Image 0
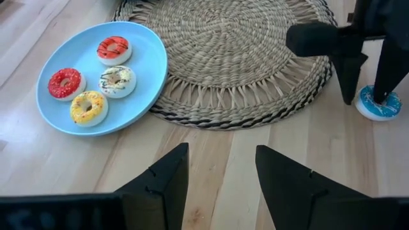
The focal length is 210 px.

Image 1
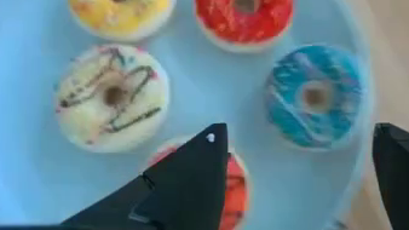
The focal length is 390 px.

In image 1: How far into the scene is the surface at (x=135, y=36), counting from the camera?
190 mm from the camera.
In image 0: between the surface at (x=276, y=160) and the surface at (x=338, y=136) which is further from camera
I'd go with the surface at (x=338, y=136).
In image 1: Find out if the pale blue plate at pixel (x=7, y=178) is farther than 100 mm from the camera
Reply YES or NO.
YES
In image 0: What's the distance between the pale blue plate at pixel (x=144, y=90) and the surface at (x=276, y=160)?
My estimate is 235 mm.
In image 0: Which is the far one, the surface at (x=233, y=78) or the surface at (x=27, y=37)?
The farther one is the surface at (x=27, y=37).
